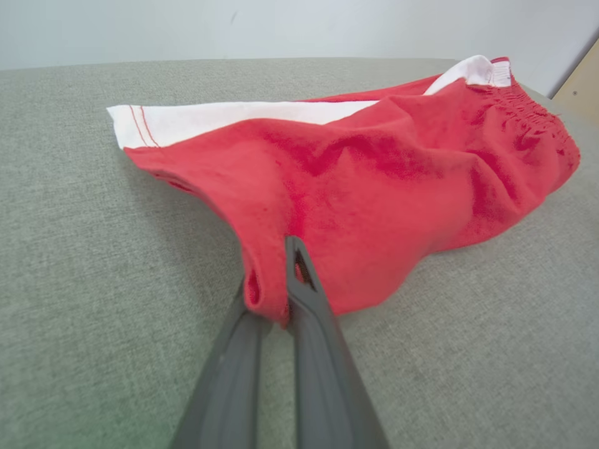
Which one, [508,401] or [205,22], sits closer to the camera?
[508,401]

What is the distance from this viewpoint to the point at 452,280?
160mm

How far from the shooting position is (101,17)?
332 mm

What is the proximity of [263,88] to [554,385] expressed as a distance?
0.851 feet

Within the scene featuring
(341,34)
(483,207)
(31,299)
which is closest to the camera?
(31,299)

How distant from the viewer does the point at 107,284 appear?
0.107 m

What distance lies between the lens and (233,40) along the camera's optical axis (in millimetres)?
438

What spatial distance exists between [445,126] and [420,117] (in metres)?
0.023

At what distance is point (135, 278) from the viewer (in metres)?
0.112

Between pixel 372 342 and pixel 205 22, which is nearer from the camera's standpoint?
pixel 372 342

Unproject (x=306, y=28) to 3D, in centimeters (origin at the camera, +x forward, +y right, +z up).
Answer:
(48.8, 1.0, 32.1)

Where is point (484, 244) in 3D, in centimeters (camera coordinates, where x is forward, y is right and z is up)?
(18.5, 10.7, -1.2)

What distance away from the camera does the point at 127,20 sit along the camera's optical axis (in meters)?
0.348

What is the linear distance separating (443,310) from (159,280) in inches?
4.94

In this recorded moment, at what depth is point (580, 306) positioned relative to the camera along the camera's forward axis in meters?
0.178

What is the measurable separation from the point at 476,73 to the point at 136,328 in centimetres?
27.0

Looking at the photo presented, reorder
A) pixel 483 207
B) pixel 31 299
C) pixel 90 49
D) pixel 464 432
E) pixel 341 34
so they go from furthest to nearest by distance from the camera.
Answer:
pixel 341 34, pixel 90 49, pixel 483 207, pixel 464 432, pixel 31 299

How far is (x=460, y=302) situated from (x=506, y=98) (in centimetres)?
15.2

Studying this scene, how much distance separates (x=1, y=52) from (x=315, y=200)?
0.427m

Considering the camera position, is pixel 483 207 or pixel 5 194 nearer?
pixel 5 194

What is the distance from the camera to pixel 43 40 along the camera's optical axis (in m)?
0.314

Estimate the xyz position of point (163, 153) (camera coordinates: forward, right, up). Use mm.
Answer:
(133, -62, 32)

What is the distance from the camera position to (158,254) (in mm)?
121
